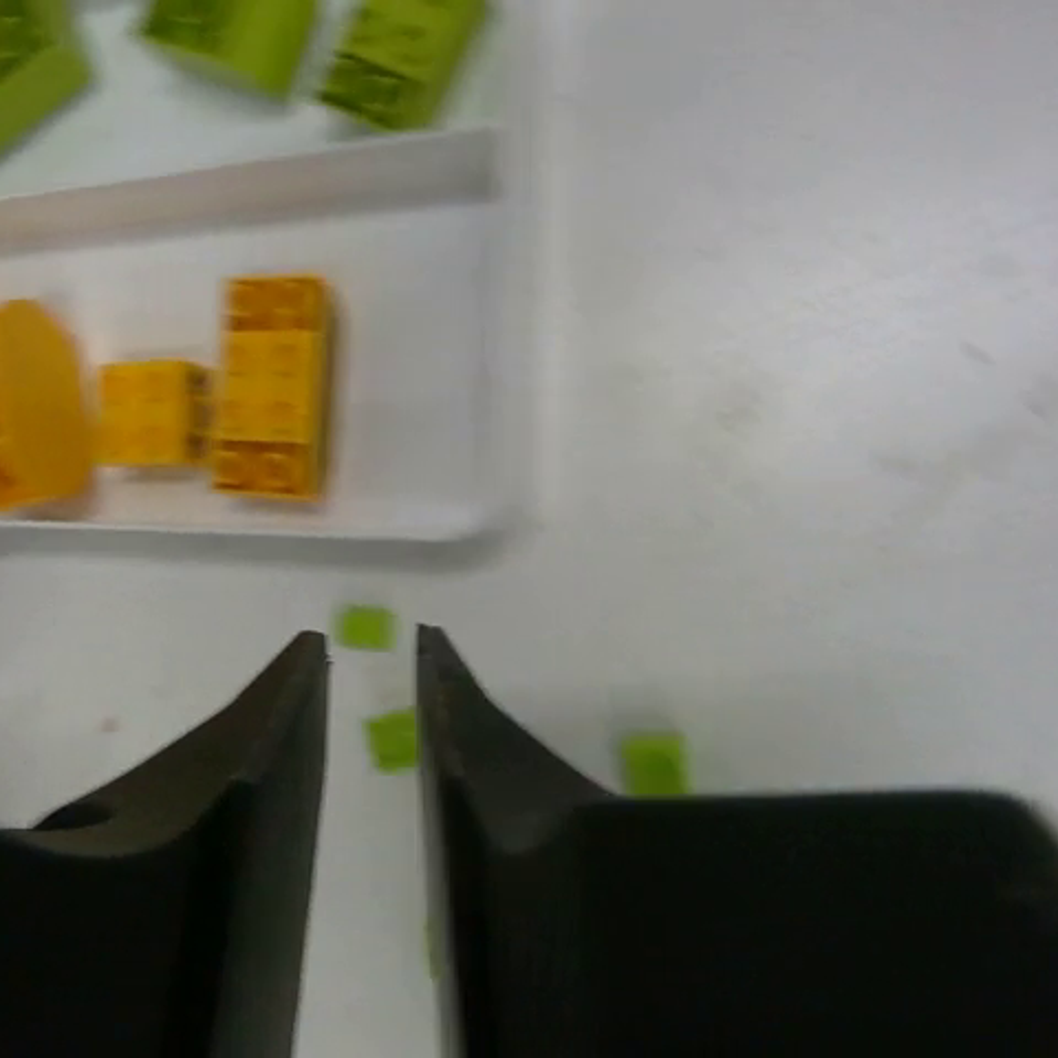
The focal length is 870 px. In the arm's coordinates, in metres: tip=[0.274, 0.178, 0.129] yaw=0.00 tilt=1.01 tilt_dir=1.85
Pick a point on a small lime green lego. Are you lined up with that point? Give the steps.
Small lime green lego: at (12, 65)
Where the gripper would land if lowered vertically: (526, 628)
Error right in the image ~ -0.153 m
Error up in the image ~ 0.180 m
Image right, in the arm's axes = (cos(yaw), sin(yaw)) = (cos(0.00), sin(0.00)) = (1.000, 0.000)
Image up, in the arm's axes = (-sin(yaw), cos(yaw)) = (0.000, 1.000)
Move = error right * image right + error up * image up = -0.153 * (1.000, 0.000) + 0.180 * (0.000, 1.000) = (-0.153, 0.180) m
New position = tip + move = (0.274, 0.178) + (-0.153, 0.180) = (0.121, 0.358) m
Length of the move = sqrt((-0.153)**2 + 0.180**2) = 0.236 m
Lined up (within 0.02 m)? 0.236 >= 0.02, so no
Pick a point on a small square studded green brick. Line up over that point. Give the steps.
Small square studded green brick: at (389, 732)
Where the gripper would land if lowered vertically: (526, 628)
Error right in the image ~ -0.041 m
Error up in the image ~ -0.030 m
Image right, in the arm's axes = (cos(yaw), sin(yaw)) = (cos(0.00), sin(0.00)) = (1.000, 0.000)
Image up, in the arm's axes = (-sin(yaw), cos(yaw)) = (0.000, 1.000)
Move = error right * image right + error up * image up = -0.041 * (1.000, 0.000) + (-0.030) * (0.000, 1.000) = (-0.041, -0.030) m
New position = tip + move = (0.274, 0.178) + (-0.041, -0.030) = (0.233, 0.148) m
Length of the move = sqrt((-0.041)**2 + (-0.030)**2) = 0.051 m
Lined up to begin with (within 0.02 m)? 0.051 >= 0.02, so no
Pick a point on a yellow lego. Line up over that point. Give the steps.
Yellow lego: at (155, 397)
Where the gripper would land if lowered vertically: (526, 628)
Error right in the image ~ -0.100 m
Error up in the image ~ 0.068 m
Image right, in the arm's axes = (cos(yaw), sin(yaw)) = (cos(0.00), sin(0.00)) = (1.000, 0.000)
Image up, in the arm's axes = (-sin(yaw), cos(yaw)) = (0.000, 1.000)
Move = error right * image right + error up * image up = -0.100 * (1.000, 0.000) + 0.068 * (0.000, 1.000) = (-0.100, 0.068) m
New position = tip + move = (0.274, 0.178) + (-0.100, 0.068) = (0.174, 0.246) m
Length of the move = sqrt((-0.100)**2 + 0.068**2) = 0.121 m
Lined up to begin with (within 0.02 m)? 0.121 >= 0.02, so no
